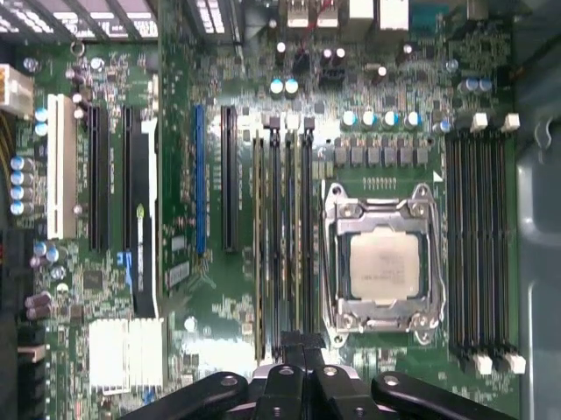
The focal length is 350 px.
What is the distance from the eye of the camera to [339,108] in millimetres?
224

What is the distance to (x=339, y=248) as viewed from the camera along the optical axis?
21.7cm

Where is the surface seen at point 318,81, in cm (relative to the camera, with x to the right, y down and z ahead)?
(2.6, -8.6, 22.3)

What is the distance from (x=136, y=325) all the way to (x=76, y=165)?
0.348 ft

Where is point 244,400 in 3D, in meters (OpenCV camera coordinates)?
(-0.010, 0.056, 0.104)

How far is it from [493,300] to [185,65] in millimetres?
236

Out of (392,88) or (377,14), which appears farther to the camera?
(392,88)

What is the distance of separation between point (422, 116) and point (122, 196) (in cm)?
19.8

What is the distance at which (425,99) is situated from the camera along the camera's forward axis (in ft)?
0.74

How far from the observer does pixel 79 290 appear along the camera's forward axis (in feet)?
0.71

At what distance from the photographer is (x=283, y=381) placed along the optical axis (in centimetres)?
10.7

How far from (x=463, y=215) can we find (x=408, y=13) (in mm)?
132

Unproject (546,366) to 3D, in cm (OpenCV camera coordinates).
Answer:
(16.2, 9.1, 20.8)

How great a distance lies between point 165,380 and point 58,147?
0.511ft

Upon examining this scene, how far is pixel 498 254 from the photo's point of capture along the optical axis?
22.1 cm

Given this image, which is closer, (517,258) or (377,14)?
(377,14)

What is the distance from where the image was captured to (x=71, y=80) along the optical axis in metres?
0.21

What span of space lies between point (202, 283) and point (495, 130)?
205 mm

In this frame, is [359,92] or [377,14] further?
[359,92]

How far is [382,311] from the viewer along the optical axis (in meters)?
0.21

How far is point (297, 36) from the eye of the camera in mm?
217
